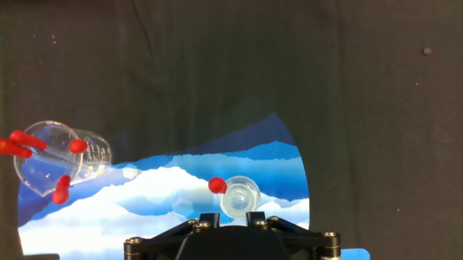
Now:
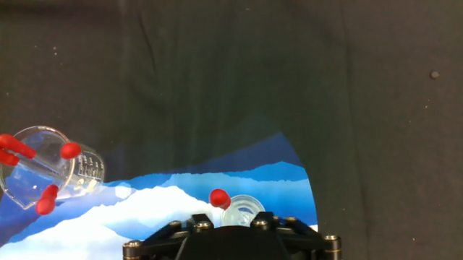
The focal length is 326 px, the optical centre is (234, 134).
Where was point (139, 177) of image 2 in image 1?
[144, 159]
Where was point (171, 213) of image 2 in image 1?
[175, 190]
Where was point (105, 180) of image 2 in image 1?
[112, 163]
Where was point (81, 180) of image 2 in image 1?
[90, 168]
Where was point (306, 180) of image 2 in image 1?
[299, 158]
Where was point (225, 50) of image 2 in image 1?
[219, 33]
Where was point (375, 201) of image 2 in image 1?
[363, 176]
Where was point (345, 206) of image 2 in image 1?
[335, 181]
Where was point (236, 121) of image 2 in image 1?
[232, 104]
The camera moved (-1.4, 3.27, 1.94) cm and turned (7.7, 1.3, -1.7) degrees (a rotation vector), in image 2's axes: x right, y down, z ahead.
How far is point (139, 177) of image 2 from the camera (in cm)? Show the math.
Same point in image 1: (144, 159)
Lens distortion: small
With the camera's turn undone = (144, 159) rotated by (-7.7, -1.3, 1.7) degrees = (133, 201)
Parallax in y = 201 - 177 = 24 px
Pixels from centre = 201 - 134 = 67 px
Depth = (focal length * move down - pixels from centre * move ahead) / parallax = (326 * 3.27 - 67 * 1.94) / 24 = (1066.02 - 129.98) / 24 = 936.04 / 24 = 39.0 cm
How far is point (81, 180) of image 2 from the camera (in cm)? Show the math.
Same point in image 1: (90, 168)
Lens distortion: small
With the camera's turn undone = (90, 168) rotated by (-7.7, -1.3, 1.7) degrees = (76, 209)
Parallax in y = 209 - 180 = 29 px
Pixels from centre = 209 - 134 = 75 px
Depth = (focal length * move down - pixels from centre * move ahead) / parallax = (326 * 3.27 - 75 * 1.94) / 29 = (1066.02 - 145.5) / 29 = 920.52 / 29 = 31.7 cm
